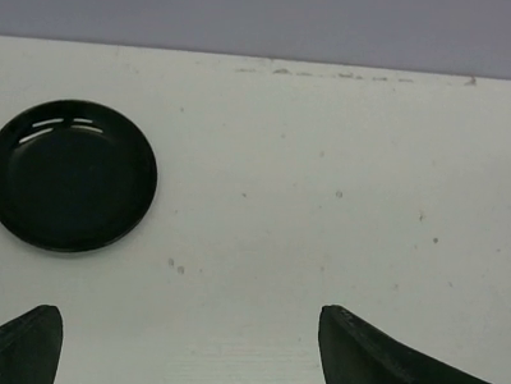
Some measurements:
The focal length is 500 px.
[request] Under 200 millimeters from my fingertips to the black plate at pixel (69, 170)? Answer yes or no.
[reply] no
